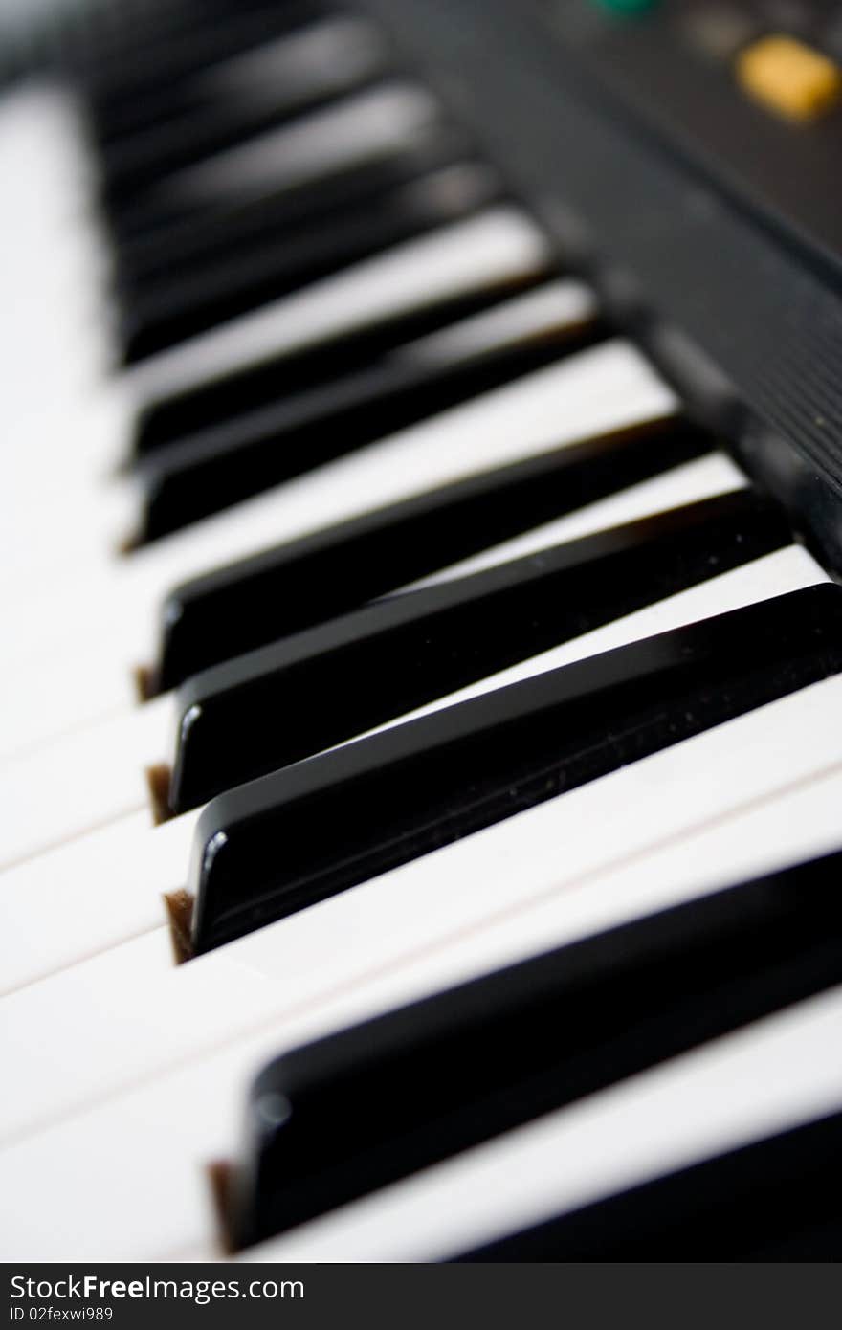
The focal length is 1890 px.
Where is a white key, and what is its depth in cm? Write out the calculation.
Pixel: (358, 297)
Endpoints: (135, 385), (538, 229)
Size in the image = √((538 − 135)² + (385 − 229)²) = 432 px
True size ≈ 6.0 cm
Depth = focal length × true size / size in the image = 1890 × 6.0 / 432 = 26.2 cm
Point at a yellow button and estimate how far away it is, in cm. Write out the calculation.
Pixel: (789, 77)
Endpoints: (739, 56), (838, 98)
Size in the image = √((838 − 739)² + (98 − 56)²) = 108 px
True size ≈ 1.3 cm
Depth = focal length × true size / size in the image = 1890 × 1.3 / 108 = 22.8 cm
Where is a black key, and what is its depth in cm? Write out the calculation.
Pixel: (447, 640)
Endpoints: (176, 757), (772, 507)
Size in the image = √((772 − 176)² + (757 − 507)²) = 646 px
True size ≈ 6.9 cm
Depth = focal length × true size / size in the image = 1890 × 6.9 / 646 = 20.2 cm
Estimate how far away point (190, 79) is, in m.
0.333
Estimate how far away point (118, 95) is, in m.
0.338
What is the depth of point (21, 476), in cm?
26.0
